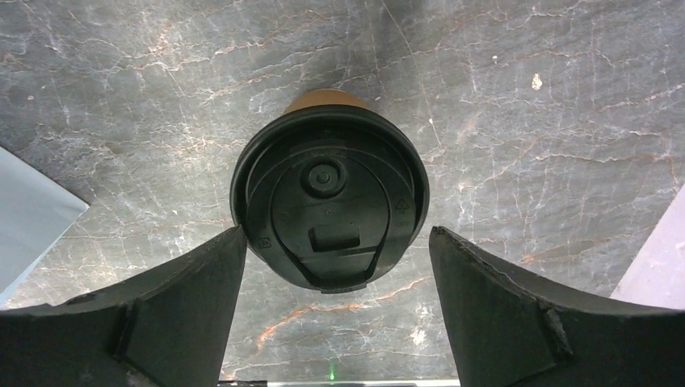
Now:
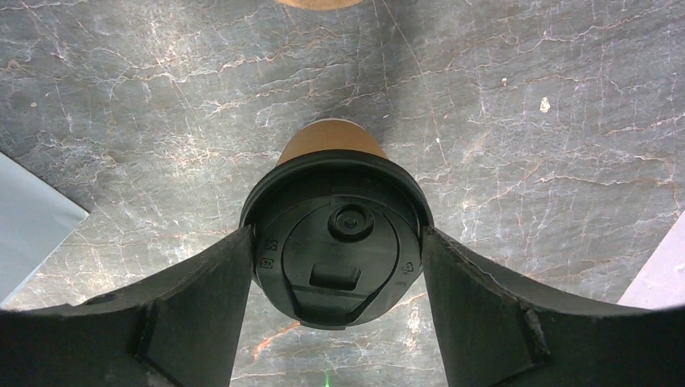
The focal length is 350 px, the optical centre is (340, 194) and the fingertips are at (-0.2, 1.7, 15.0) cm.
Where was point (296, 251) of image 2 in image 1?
[286, 223]
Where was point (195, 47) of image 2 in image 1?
[186, 34]
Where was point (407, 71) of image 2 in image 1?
[397, 52]
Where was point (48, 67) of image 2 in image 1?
[43, 59]
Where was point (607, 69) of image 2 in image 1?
[597, 43]
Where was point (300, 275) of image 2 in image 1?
[301, 245]
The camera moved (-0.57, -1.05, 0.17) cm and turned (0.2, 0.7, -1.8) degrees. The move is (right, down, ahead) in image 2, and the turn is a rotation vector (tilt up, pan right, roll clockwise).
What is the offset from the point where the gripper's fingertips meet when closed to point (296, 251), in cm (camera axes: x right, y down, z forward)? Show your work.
Same point in image 1: (286, 223)
Lens distortion: small
Corrected for the turn = (286, 223) rotated by (-0.2, -0.7, 1.8) degrees = (281, 223)
Disparity in y = 223 - 251 = -28 px
Pixels from centre = 223 - 194 = 29 px
Depth = (focal length * move down - pixels from centre * move ahead) / disparity = (350 * (-1.05) - 29 * 0.17) / (-28) = (-367.5 - 4.93) / (-28) = -372.43 / (-28) = 13.3 cm
Right of the camera = (x - centre x) * depth / focal length = (296 - 340) * 13.3 / 350 = -1.7 cm
Down from the camera = (y - centre y) * depth / focal length = (251 - 194) * 13.3 / 350 = 2.2 cm
From the fingertips = (right, down, depth) - fingertips = (-1.7, 2.2, 13.3) - (-0.2, 1.7, 15.0) = (-1.5, 0.5, -1.7) cm
Would the fingertips close on that exact spot? yes
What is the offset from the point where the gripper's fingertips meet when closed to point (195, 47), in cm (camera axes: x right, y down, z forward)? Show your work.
Same point in image 1: (186, 34)
Lens distortion: small
Corrected for the turn = (186, 34) rotated by (-0.2, -0.7, 1.8) degrees = (186, 30)
Disparity in y = 30 - 47 = -17 px
Pixels from centre = 30 - 194 = -164 px
Depth = (focal length * move down - pixels from centre * move ahead) / disparity = (350 * (-1.05) - (-164) * 0.17) / (-17) = (-367.5 - (-27.88)) / (-17) = -339.62 / (-17) = 20.0 cm
Right of the camera = (x - centre x) * depth / focal length = (195 - 340) * 20.0 / 350 = -8.3 cm
Down from the camera = (y - centre y) * depth / focal length = (47 - 194) * 20.0 / 350 = -8.4 cm
From the fingertips = (right, down, depth) - fingertips = (-8.3, -8.4, 20.0) - (-0.2, 1.7, 15.0) = (-8.1, -10.1, 5.0) cm
Would the fingertips close on that exact spot? no
